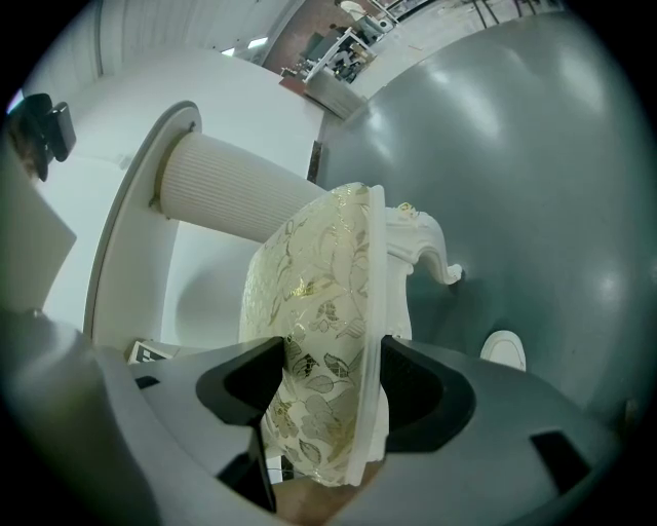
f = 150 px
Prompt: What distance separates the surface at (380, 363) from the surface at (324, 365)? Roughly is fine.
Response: About 38 mm.

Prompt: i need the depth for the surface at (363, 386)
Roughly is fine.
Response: About 89 mm.

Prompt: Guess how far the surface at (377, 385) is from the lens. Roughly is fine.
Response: About 91 mm.

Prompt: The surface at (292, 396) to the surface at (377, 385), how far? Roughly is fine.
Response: About 68 mm.

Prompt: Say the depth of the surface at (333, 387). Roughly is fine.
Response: About 94 mm.

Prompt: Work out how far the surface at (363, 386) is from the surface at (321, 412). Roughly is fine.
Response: About 45 mm.

